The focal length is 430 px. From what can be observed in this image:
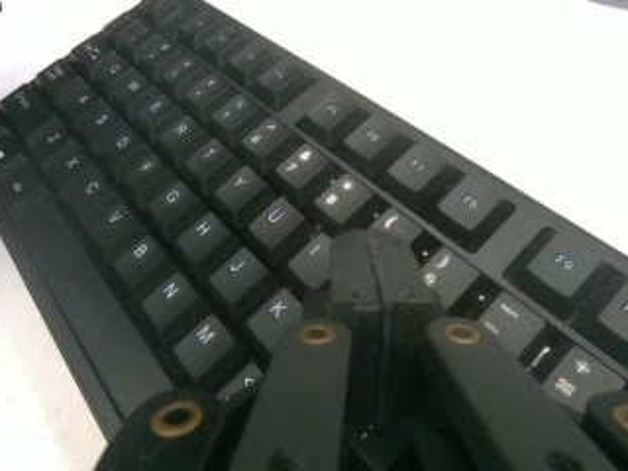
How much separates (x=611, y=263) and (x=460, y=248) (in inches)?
1.41

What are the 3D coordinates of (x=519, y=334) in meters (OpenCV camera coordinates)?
(0.048, 0.023, 0.098)

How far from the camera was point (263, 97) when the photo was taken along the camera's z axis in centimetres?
15.9

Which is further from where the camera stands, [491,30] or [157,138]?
[491,30]

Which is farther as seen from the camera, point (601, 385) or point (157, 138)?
point (157, 138)

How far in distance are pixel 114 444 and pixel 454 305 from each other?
7.9cm

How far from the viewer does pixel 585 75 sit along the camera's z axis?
0.159m

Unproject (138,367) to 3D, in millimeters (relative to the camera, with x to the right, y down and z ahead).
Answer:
(-48, 36, 118)

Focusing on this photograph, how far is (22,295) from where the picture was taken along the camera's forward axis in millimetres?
162

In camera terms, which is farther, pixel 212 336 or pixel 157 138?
pixel 157 138

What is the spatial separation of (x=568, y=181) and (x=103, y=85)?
18.5 cm

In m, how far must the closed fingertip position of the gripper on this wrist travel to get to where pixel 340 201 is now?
0.023

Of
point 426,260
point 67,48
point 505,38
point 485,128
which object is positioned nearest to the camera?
point 426,260

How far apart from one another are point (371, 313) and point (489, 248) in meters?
0.055

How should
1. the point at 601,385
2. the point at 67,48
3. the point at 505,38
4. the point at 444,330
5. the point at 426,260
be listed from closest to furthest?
the point at 444,330 → the point at 601,385 → the point at 426,260 → the point at 505,38 → the point at 67,48

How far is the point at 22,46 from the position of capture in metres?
0.249

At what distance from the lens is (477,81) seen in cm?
16.9

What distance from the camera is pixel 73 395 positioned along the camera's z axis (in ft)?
0.454

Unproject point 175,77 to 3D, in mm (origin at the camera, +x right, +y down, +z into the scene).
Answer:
(-55, -63, 172)

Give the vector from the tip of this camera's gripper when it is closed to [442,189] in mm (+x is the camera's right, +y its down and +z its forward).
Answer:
(25, -20, 12)

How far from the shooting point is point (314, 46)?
200 mm

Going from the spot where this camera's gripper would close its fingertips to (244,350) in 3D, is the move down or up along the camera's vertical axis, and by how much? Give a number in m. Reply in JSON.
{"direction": "down", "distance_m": 0.024}

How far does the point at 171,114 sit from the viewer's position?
0.163 m

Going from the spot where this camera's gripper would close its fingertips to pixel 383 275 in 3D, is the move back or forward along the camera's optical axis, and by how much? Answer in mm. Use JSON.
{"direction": "back", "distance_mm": 31}

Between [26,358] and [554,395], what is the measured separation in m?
0.162

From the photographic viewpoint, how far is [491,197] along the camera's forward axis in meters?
0.116

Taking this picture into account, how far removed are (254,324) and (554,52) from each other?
6.25 inches
